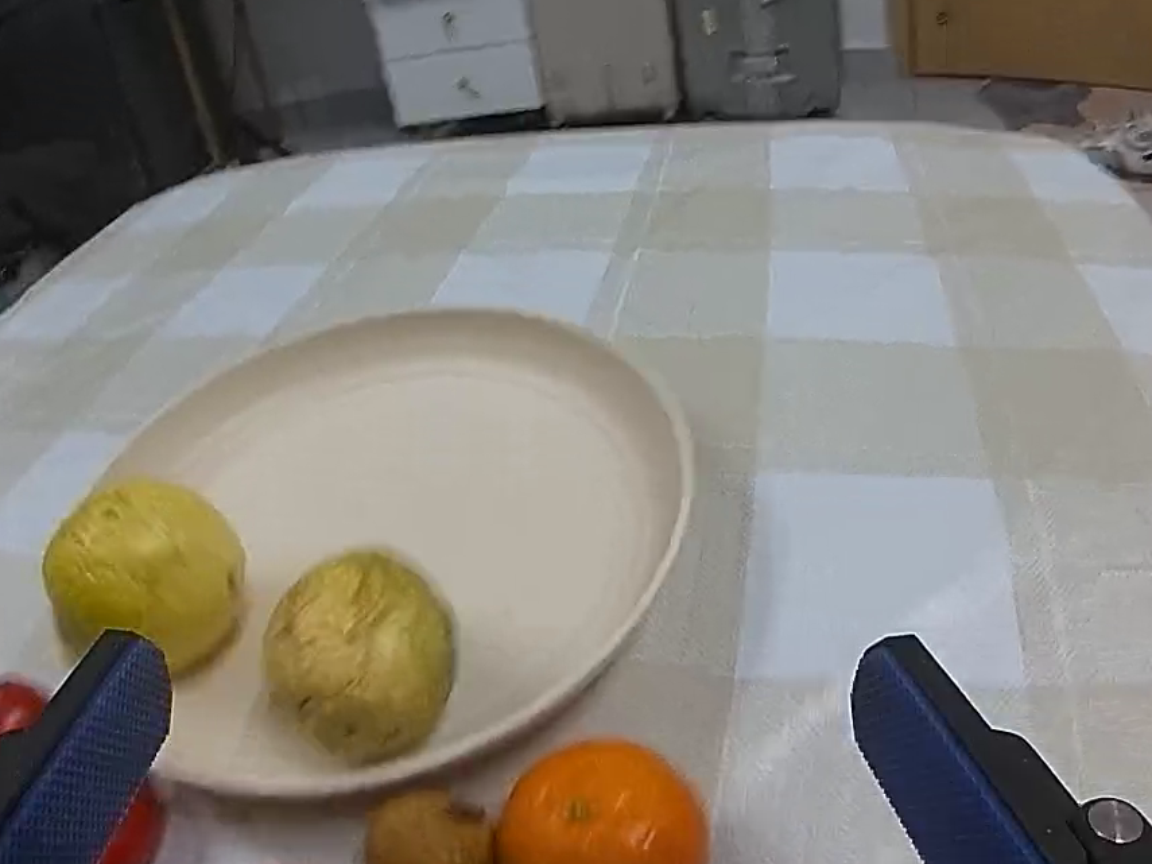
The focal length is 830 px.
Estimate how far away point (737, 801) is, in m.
0.174
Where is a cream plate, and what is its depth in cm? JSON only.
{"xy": [491, 448], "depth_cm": 28.4}
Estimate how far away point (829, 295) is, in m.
0.336
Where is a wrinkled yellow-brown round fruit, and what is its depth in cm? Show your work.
Position in the image: (356, 649)
Edges: (293, 585), (434, 726)
Span in the image = √((434 - 293)² + (726 - 585)²) = 199 px
Actual span ≈ 4.6 cm
Distance from the camera = focal length · actual span / span in the image = 830 · 4.6 / 199 = 19.2 cm
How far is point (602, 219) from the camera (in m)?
0.432
